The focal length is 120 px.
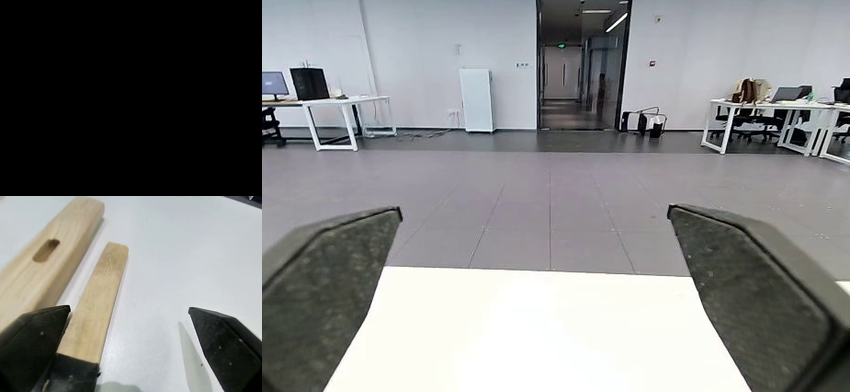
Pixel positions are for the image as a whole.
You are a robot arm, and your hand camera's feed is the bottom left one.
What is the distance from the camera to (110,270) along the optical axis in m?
0.12

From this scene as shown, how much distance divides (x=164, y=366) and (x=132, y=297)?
0.06 meters

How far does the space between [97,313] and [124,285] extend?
4.2cm

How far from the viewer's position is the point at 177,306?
12.1 cm

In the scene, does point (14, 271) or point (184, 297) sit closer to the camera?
point (14, 271)

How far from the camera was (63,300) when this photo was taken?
0.11 metres

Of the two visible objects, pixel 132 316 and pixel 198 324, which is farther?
pixel 132 316

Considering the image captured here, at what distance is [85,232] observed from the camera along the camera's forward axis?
0.13 m

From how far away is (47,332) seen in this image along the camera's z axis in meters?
0.07

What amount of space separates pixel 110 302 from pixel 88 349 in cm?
3.8

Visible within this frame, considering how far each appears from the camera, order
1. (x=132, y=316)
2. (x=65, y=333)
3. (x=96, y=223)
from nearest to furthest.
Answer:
(x=65, y=333), (x=132, y=316), (x=96, y=223)

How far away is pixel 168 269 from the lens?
0.459 ft

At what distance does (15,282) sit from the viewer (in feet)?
0.29

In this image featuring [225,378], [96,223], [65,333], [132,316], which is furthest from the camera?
[96,223]

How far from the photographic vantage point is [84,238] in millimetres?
127

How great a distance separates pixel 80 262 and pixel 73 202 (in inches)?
3.12

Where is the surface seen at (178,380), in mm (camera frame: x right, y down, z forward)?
(35, 59, 92)

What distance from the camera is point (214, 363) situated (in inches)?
2.71

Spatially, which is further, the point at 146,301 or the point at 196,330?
the point at 146,301

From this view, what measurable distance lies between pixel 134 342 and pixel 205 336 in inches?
1.97

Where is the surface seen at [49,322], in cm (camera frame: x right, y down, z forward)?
(-4.7, 1.2, 7.2)

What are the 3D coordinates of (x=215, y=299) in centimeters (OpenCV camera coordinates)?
(8.9, -0.2, 13.0)
